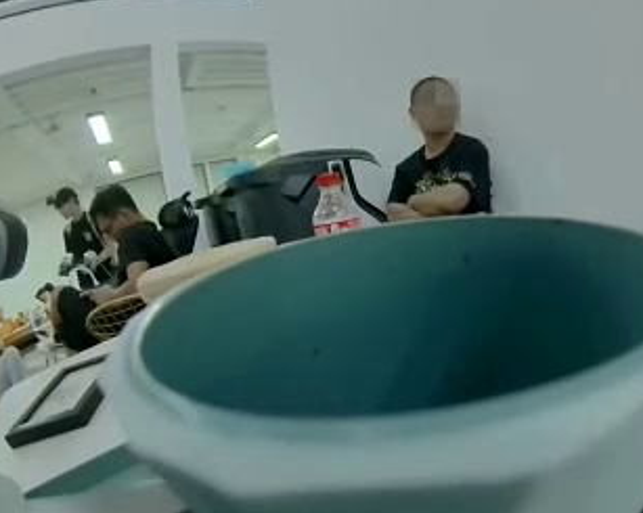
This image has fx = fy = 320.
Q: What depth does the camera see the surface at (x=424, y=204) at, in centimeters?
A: 114.6
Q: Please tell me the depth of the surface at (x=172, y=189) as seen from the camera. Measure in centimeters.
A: 265.5
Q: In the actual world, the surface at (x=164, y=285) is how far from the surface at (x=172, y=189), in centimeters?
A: 262.0
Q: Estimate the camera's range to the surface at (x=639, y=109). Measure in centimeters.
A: 62.0
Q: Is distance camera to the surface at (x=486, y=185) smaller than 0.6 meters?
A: Nope.
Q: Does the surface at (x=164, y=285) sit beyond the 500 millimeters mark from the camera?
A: Nope.
